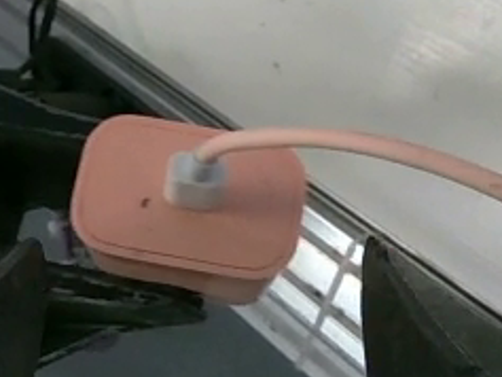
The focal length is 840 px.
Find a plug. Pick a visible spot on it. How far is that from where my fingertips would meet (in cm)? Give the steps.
Where the fingertips would meet: pixel (198, 262), depth: about 14.9 cm
Plug: pixel (219, 238), depth: about 15.6 cm
Ahead = object depth - fingertip depth = 15.6 - 14.9 = 0.7 cm
Right of the fingertips: about 0.4 cm
Down from the fingertips: about -0.4 cm
Straight-line distance = sqrt(ahead^2 + right^2 + down^2) = sqrt(0.7^2 + 0.4^2 + (-0.4)^2) = 0.9 cm
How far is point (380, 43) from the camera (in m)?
0.43
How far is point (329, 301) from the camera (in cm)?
46.2
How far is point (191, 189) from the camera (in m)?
0.15
